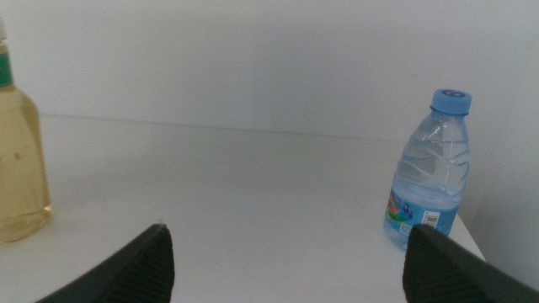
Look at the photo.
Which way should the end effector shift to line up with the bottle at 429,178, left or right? Right
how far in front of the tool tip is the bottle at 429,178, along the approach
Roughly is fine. 23 cm
